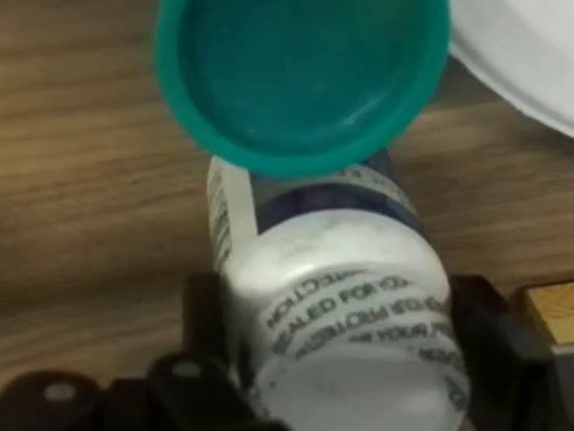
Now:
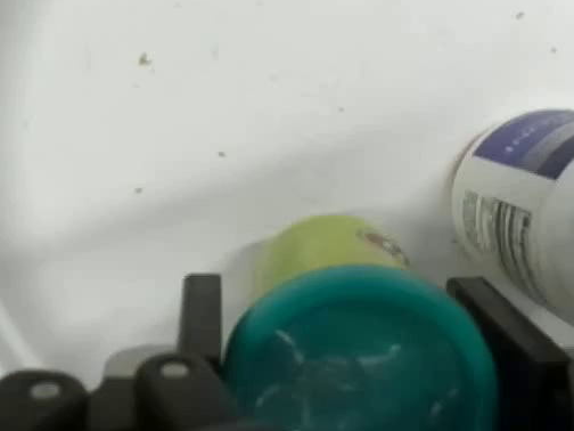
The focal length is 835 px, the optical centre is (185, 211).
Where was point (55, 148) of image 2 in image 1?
out of view
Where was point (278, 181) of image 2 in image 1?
out of view
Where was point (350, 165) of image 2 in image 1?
out of view
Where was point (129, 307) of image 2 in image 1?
out of view
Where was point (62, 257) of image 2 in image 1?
out of view
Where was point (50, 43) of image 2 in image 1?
out of view
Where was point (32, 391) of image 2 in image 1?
on the gripper
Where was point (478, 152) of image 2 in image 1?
out of view
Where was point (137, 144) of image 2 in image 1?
out of view
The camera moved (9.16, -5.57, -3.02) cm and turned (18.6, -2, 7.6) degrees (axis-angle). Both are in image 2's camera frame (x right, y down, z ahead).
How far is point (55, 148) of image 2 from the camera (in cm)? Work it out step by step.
Same point in image 1: out of view, so can't triangulate
Depth by eye ≈ 21.1 cm
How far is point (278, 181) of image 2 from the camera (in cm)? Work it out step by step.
Same point in image 1: out of view, so can't triangulate
Depth by eye ≈ 21.5 cm
